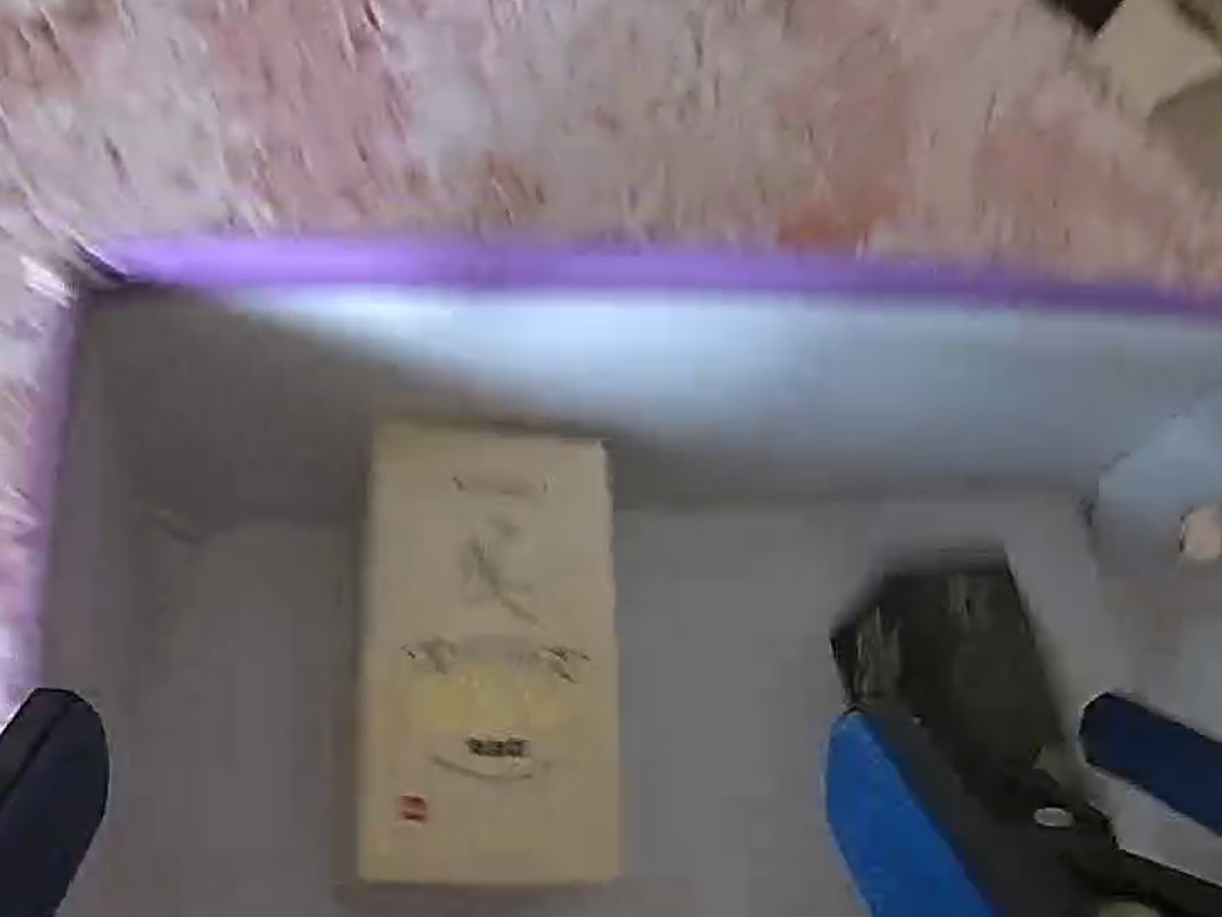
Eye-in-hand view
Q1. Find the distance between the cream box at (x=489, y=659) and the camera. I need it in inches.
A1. 7.8 in

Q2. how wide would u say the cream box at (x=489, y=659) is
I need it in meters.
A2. 0.052 m

